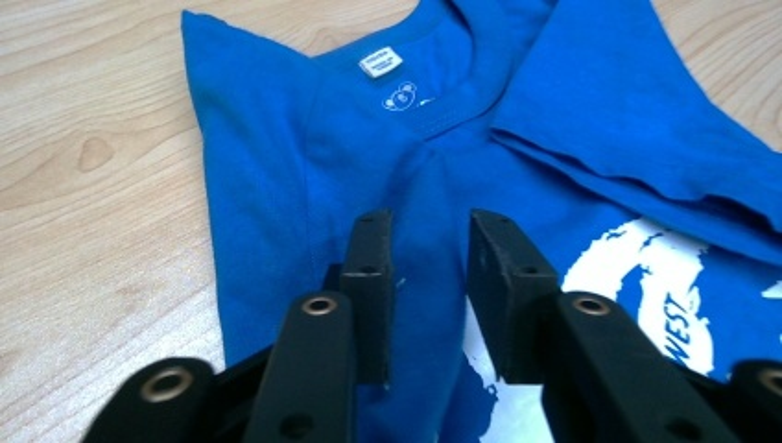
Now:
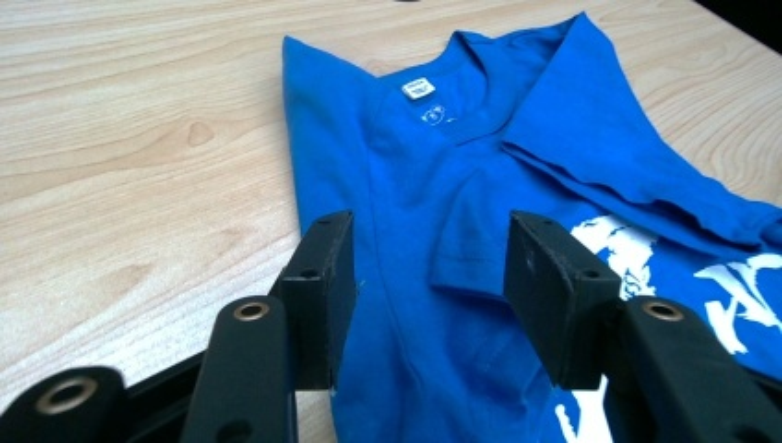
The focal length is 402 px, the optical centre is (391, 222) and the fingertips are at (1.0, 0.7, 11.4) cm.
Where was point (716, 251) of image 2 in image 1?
out of view
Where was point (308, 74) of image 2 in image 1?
[219, 62]
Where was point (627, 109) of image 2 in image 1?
[663, 66]
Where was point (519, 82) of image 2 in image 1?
[515, 39]
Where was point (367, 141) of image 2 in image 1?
[301, 142]
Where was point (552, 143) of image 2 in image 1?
[559, 122]
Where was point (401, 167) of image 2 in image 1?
[349, 173]
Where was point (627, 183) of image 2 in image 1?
[665, 172]
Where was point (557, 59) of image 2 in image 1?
[565, 5]
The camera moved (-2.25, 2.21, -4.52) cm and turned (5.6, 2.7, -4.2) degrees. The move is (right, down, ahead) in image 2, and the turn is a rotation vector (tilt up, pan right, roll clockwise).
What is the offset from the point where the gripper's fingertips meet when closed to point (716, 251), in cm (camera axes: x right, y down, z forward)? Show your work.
Same point in image 1: out of view, so can't triangulate
Depth by eye ≈ 17.5 cm
Right of the camera ≈ 14.3 cm
Down from the camera ≈ 1.3 cm
From the fingertips = (right, down, depth) − fingertips = (14.3, 1.3, 17.5) − (1.0, 0.7, 11.4) = (13.3, 0.6, 6.1) cm
Between the fingers? no
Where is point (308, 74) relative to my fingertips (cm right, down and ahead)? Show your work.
Same point in image 1: (219, 62)
Lens distortion: small
With the camera's turn undone = (219, 62) rotated by (-5.6, -2.7, 4.2) degrees = (213, 91)
Disparity in x = 213 − 308 = -95 px
Pixels from centre = 213 − 391 = -178 px
Depth = (focal length × move right − pixels from centre × move ahead) ÷ disparity = (402 × (-2.25) − (-178) × (-4.52)) ÷ (-95) = (-904.5 − 804.56) ÷ (-95) = -1709.06 ÷ (-95) = 18.0 cm
Right of the camera = (x − centre x) × depth ÷ focal length = (308 − 391) × 18.0 ÷ 402 = -3.7 cm
Down from the camera = (y − centre y) × depth ÷ focal length = (74 − 222) × 18.0 ÷ 402 = -6.6 cm
From the fingertips = (right, down, depth) − fingertips = (-3.7, -6.6, 18.0) − (1.0, 0.7, 11.4) = (-4.7, -7.3, 6.6) cm
Between the fingers? no
